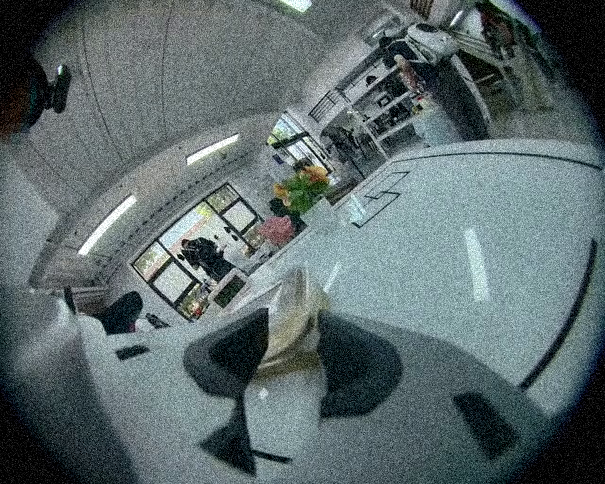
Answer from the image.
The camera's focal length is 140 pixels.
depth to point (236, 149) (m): 3.39
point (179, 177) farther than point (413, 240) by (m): 2.27
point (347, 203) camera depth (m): 0.34
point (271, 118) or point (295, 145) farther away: point (295, 145)
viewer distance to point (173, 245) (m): 2.97
